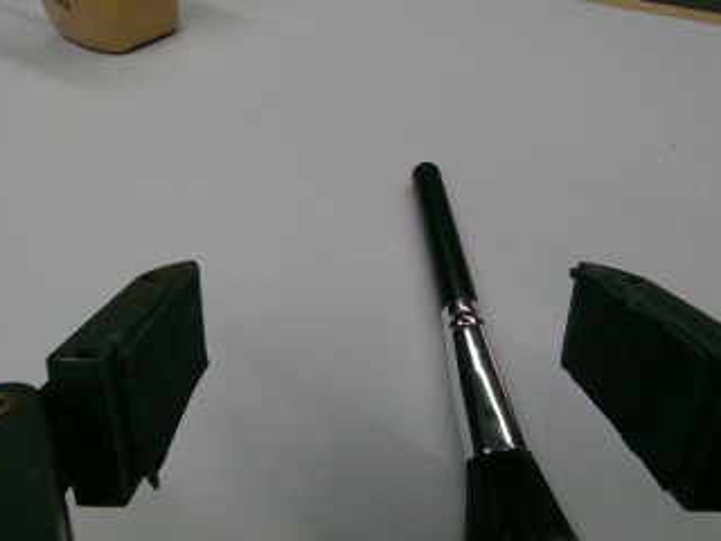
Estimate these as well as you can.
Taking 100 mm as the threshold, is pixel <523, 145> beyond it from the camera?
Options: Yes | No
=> Yes
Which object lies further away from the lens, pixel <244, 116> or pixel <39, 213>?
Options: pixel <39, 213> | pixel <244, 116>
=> pixel <244, 116>
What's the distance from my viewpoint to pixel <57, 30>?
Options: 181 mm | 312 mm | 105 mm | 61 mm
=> 312 mm
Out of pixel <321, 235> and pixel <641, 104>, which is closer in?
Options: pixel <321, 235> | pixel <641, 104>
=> pixel <321, 235>
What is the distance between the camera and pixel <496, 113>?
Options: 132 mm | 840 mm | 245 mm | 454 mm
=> 245 mm
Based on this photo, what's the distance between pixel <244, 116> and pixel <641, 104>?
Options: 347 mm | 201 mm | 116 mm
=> 201 mm
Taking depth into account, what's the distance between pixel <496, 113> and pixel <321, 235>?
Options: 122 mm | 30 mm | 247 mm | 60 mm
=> 122 mm
